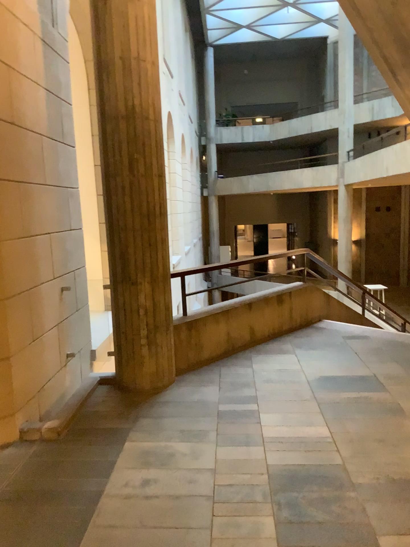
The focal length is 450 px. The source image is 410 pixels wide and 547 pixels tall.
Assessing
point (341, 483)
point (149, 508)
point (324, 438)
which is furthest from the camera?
point (324, 438)

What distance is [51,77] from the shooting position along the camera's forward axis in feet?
12.4

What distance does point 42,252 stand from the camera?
11.4 ft

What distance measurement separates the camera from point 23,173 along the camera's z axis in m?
3.19

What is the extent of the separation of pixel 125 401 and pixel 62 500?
1211 mm

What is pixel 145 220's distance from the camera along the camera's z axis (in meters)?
3.65

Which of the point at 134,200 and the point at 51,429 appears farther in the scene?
the point at 134,200

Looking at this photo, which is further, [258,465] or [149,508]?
[258,465]

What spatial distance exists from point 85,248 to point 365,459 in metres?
3.16

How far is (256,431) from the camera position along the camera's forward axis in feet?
10.0

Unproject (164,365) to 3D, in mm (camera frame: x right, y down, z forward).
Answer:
(-340, 838, 3889)

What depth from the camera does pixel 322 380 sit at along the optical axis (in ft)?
12.7

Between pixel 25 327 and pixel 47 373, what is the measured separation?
0.55 meters

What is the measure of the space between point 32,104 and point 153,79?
939 millimetres

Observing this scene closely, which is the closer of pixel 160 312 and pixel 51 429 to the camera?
pixel 51 429

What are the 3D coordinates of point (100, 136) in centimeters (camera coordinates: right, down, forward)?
(-81, -103, 356)

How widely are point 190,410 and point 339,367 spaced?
154 centimetres

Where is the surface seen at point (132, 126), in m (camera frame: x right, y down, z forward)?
(-0.56, -1.10, 3.54)

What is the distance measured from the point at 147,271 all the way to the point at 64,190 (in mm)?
1084

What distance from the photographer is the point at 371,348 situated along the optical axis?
4621 mm

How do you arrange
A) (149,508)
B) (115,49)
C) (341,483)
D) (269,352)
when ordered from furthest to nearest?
(269,352), (115,49), (341,483), (149,508)

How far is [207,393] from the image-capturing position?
3730 millimetres

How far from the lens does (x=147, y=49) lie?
3.51 metres
